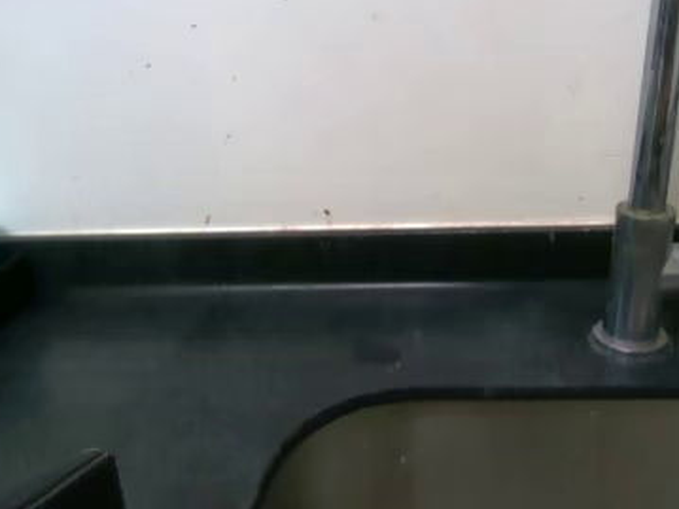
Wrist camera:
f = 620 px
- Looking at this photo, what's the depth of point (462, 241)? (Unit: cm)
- 47.3 cm
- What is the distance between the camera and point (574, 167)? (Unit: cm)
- 45.4 cm
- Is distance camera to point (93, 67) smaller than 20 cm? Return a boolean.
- false
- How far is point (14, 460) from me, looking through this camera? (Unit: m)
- 0.370 m
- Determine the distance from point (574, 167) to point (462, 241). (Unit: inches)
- 4.0 in
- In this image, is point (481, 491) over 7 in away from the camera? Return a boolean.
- true
